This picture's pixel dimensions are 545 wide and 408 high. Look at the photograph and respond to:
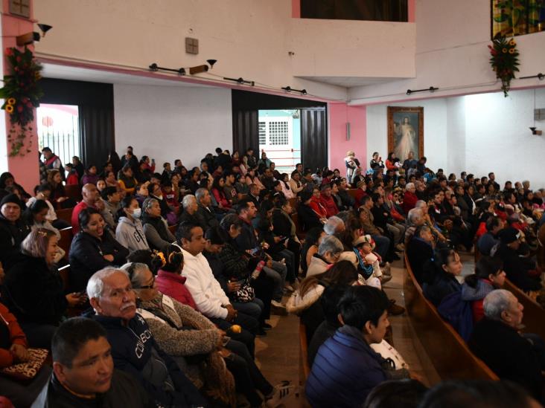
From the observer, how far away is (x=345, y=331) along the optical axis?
263 centimetres

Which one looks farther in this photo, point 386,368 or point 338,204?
point 338,204

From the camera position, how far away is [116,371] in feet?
7.61

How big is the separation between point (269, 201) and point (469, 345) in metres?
4.01

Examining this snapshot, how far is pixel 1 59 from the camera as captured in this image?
6.86 m

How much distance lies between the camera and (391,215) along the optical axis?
9789mm

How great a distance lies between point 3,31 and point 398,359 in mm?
6291

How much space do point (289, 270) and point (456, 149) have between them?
12.8 m

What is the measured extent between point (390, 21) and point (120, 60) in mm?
8344

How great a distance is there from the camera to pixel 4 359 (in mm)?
2879

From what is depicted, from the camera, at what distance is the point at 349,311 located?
267 centimetres

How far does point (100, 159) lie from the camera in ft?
44.9

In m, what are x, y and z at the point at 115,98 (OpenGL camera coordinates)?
(-3.82, 2.58, -13.71)

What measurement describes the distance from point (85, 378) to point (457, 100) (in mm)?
17516

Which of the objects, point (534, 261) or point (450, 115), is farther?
point (450, 115)

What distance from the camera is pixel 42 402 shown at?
201cm

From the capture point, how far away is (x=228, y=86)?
1148 cm

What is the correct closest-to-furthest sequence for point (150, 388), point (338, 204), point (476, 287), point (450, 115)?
point (150, 388), point (476, 287), point (338, 204), point (450, 115)

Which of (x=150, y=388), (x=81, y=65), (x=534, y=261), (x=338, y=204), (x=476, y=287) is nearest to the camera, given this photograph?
(x=150, y=388)

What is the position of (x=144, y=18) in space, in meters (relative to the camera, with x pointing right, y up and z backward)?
(-2.12, 3.06, -9.27)

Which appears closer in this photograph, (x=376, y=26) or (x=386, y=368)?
(x=386, y=368)

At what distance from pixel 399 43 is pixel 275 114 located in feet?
26.1

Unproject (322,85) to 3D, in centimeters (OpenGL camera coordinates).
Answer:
(136, 322, -1519)
